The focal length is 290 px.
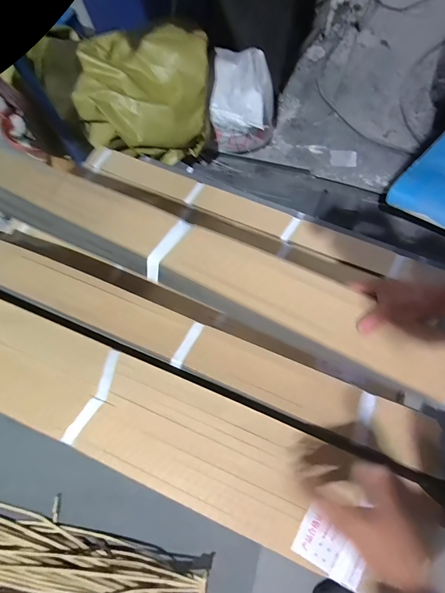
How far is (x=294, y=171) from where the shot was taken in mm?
1149

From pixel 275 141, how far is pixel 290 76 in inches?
12.47

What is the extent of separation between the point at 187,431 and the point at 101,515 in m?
0.64

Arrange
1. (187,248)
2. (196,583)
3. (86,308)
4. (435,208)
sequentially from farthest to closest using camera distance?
(435,208) → (196,583) → (86,308) → (187,248)

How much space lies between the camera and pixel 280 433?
47.7cm

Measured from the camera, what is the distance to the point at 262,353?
53.9cm

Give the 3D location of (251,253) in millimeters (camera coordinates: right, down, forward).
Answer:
(43, -64, 427)

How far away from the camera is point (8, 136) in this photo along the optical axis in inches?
46.43

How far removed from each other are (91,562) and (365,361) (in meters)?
0.95

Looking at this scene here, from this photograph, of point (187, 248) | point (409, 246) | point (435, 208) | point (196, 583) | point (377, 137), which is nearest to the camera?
point (187, 248)

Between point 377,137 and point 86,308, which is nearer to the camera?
point 86,308

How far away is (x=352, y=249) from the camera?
0.73 metres

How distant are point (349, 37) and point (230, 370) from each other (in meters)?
1.58

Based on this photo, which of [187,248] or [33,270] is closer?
[187,248]

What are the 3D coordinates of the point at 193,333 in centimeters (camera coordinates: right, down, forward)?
(-5.5, 7.1, 55.0)

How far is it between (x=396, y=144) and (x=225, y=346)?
120.4 cm

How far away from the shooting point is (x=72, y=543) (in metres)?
0.83

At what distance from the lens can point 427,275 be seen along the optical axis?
2.209ft

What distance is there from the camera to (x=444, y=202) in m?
0.89

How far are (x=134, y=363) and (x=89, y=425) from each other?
0.13m

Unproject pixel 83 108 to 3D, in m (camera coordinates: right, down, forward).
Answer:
(-0.401, -0.544, 0.837)

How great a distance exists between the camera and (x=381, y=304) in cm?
39.6

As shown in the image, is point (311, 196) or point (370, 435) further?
point (311, 196)
